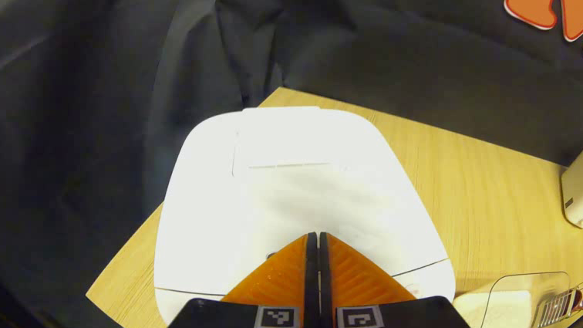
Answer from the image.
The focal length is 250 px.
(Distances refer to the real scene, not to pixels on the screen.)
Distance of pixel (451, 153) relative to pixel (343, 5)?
approx. 46.2 centimeters

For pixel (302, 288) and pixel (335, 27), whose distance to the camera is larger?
pixel (335, 27)

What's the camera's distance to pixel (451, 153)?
approx. 50.6 centimeters

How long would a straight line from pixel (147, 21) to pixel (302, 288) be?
approx. 64.2 centimeters

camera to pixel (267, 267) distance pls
approx. 11.7 centimeters

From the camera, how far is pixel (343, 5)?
approx. 39.5 centimeters

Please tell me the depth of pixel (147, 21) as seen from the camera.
approx. 41.8 centimeters

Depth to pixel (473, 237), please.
approx. 35.0 centimeters

